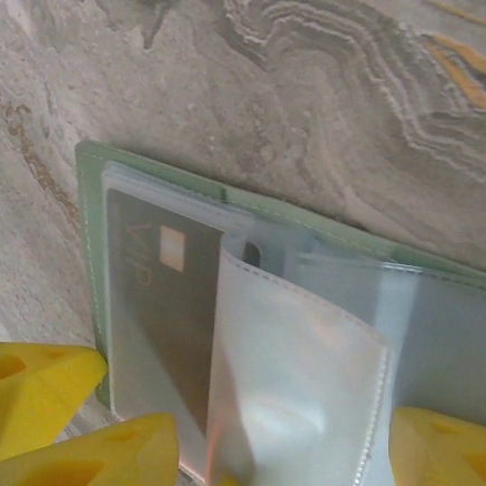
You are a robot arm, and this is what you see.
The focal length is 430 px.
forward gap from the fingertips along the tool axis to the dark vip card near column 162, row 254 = 3.6cm.
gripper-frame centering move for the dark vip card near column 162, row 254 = 3.2cm left / 2.6cm up.
